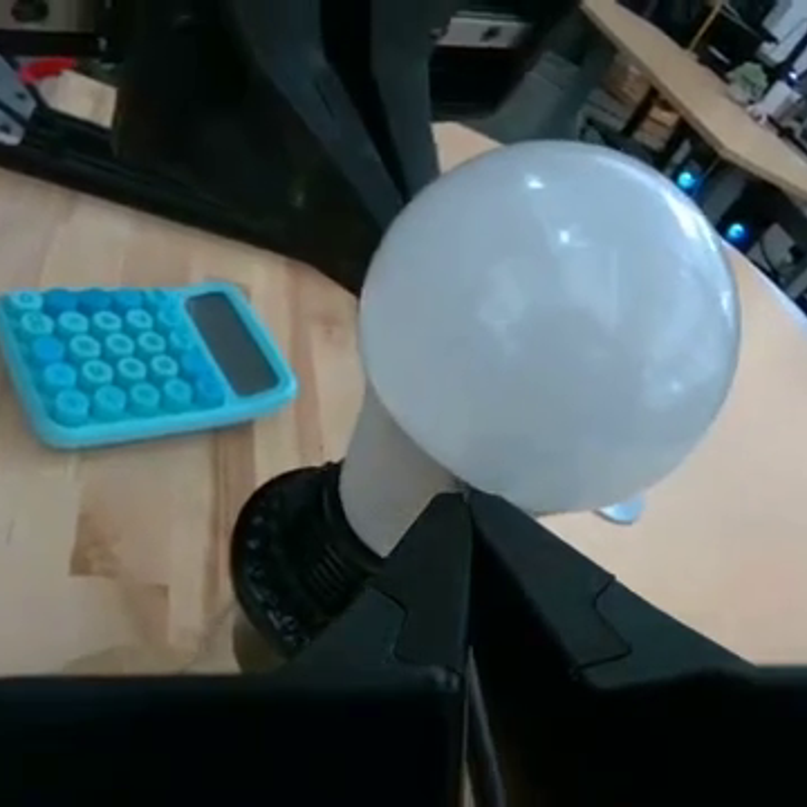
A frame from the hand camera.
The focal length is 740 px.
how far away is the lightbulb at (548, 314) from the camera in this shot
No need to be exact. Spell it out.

Ten centimetres

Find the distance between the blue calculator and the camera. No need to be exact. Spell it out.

Forty-two centimetres

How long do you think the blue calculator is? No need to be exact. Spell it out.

Sixteen centimetres

